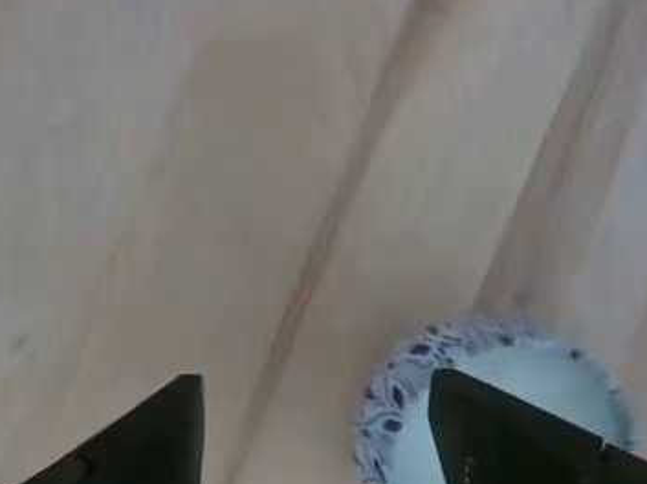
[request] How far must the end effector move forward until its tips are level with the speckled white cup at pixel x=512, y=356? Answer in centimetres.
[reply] Looks like 1.8 cm.
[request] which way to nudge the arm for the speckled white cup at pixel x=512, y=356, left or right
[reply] Confirmed: right.
